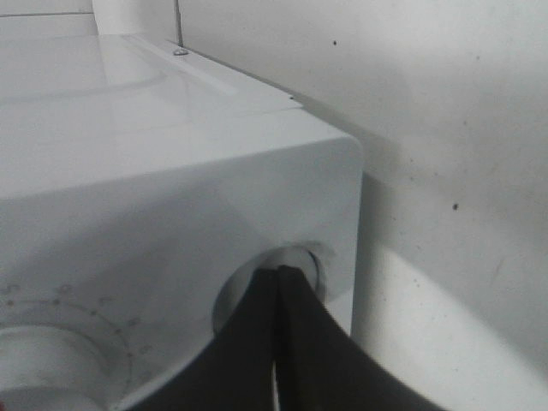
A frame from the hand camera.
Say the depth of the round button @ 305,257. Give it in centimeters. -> Somewhere near 12.1cm.
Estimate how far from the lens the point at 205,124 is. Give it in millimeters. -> It's 125mm away.
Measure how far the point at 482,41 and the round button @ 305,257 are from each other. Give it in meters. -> 0.069m or so.
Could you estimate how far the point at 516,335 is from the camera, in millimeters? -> The depth is 104mm.
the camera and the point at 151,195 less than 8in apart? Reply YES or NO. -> YES
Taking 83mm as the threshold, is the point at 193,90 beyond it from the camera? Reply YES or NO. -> YES
